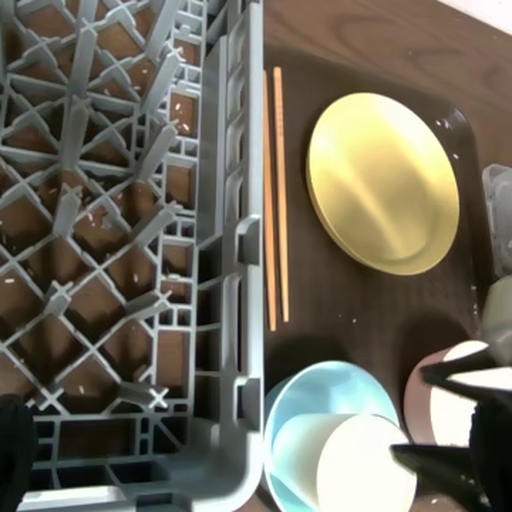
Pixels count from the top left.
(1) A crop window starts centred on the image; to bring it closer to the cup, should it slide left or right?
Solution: right
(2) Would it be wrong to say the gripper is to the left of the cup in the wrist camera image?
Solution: no
